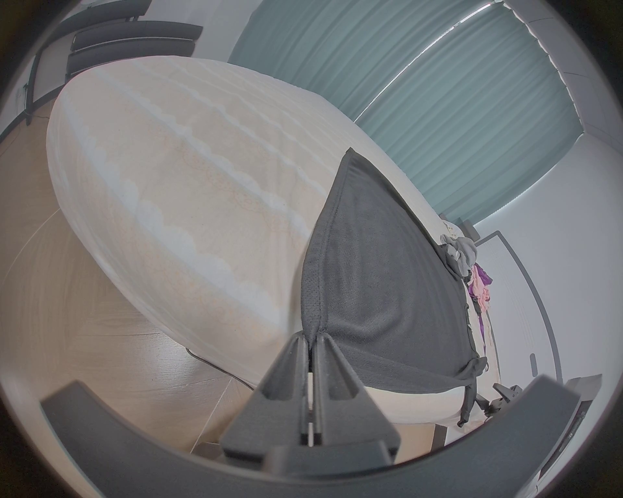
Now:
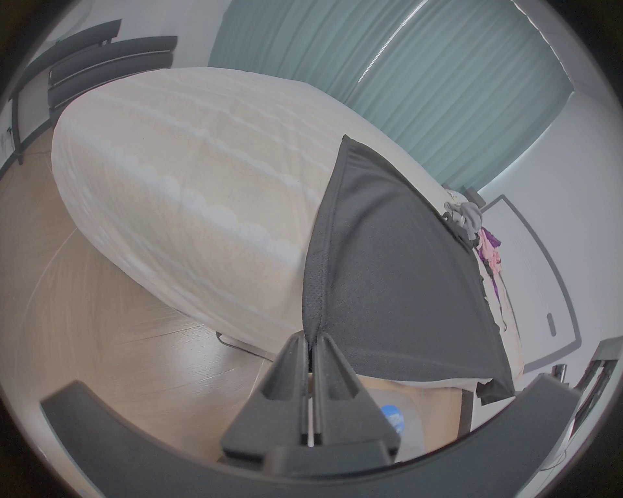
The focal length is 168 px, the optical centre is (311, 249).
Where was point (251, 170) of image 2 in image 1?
[229, 184]
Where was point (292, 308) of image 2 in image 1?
[254, 359]
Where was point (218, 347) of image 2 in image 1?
[186, 358]
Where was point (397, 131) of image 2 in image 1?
[402, 156]
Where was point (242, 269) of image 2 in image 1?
[197, 310]
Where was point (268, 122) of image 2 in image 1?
[267, 128]
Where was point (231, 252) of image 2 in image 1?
[185, 288]
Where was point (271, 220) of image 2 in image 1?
[238, 254]
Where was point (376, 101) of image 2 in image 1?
[385, 124]
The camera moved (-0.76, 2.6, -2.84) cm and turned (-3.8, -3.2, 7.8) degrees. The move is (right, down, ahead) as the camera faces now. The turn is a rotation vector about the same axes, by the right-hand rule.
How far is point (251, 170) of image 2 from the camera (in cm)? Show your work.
Match in image 1: (229, 184)
Lens distortion: too large to triangulate
Depth by eye: about 15.1 cm
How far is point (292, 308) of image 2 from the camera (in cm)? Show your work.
Match in image 1: (254, 359)
Lens distortion: too large to triangulate
Depth by eye: about 14.1 cm
